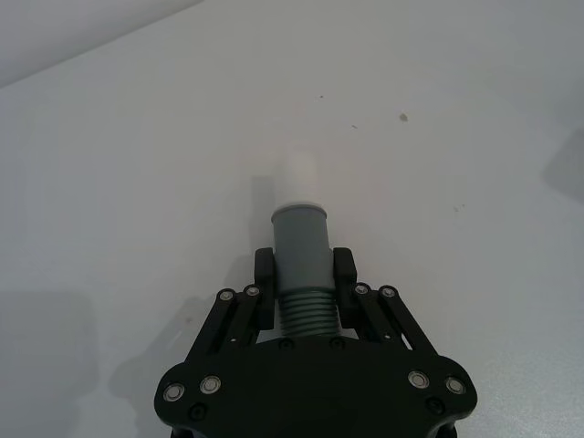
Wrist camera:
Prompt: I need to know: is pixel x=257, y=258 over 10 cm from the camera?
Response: yes

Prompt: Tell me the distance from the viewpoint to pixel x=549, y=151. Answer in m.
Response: 0.221 m

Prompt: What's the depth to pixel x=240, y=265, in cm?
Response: 18.8 cm

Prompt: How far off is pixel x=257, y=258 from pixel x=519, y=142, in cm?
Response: 17.9 cm

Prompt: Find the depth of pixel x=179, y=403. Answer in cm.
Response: 10.2 cm

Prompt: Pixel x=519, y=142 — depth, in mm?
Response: 220 mm

